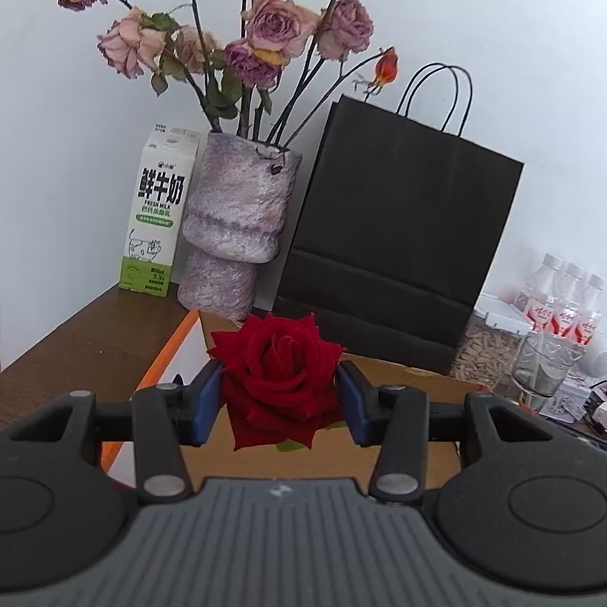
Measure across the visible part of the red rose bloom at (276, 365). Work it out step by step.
Actual span ≈ 4.6 cm
Edge pixels: (275, 316), (279, 444)
Apparent span = √((279 − 275)² + (444 − 316)²) = 128 px
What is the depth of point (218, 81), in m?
0.445
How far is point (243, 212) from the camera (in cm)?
45.4
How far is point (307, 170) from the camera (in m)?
0.531
